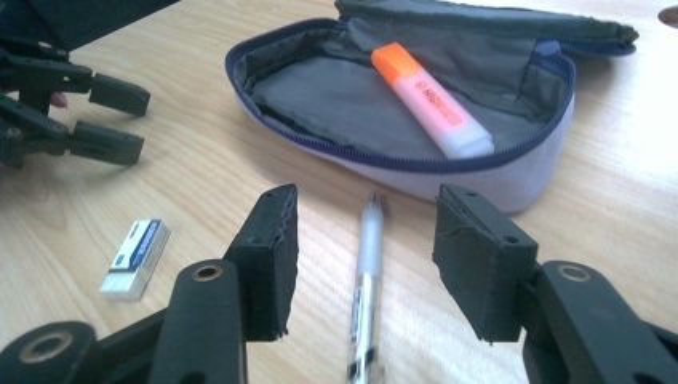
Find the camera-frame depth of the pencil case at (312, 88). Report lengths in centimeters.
26.6 centimeters

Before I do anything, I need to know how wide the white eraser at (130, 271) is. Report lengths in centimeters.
2.0 centimeters

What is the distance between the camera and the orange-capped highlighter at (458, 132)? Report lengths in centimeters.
19.2 centimeters

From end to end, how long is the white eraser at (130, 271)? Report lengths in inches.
1.7 inches

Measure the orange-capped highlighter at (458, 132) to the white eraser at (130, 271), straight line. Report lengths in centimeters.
18.7 centimeters

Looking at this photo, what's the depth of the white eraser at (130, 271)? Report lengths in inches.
6.9 inches

